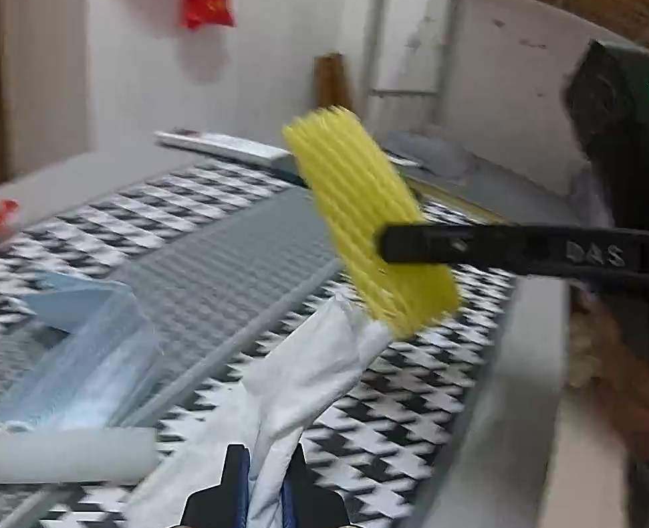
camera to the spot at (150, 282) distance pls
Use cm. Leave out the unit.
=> 25.9
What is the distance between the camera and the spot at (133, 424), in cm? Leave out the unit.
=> 16.5
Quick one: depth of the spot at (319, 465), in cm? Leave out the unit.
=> 16.7
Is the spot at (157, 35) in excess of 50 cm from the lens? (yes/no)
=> Yes.
